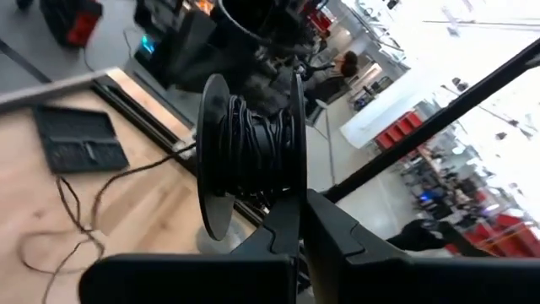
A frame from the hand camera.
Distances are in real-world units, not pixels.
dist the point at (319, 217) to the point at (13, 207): 61.4 cm.
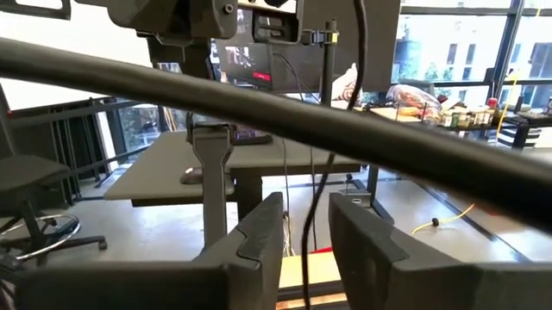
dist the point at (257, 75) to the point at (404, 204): 209.1 cm.
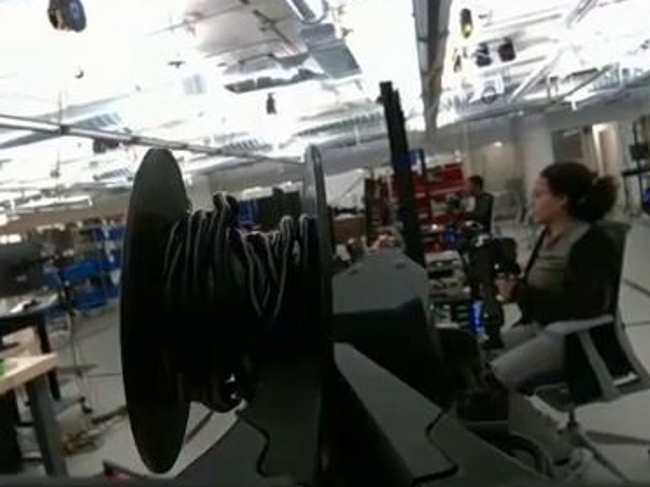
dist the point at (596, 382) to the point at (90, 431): 325.1 cm.
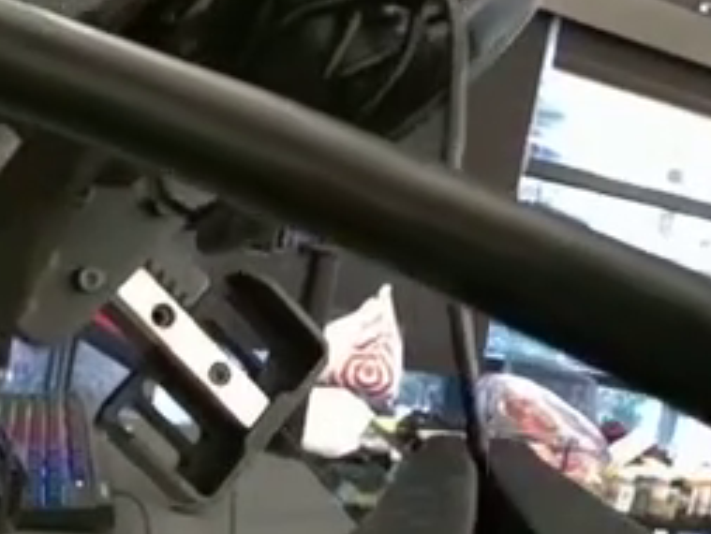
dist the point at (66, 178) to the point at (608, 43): 380.4 cm.
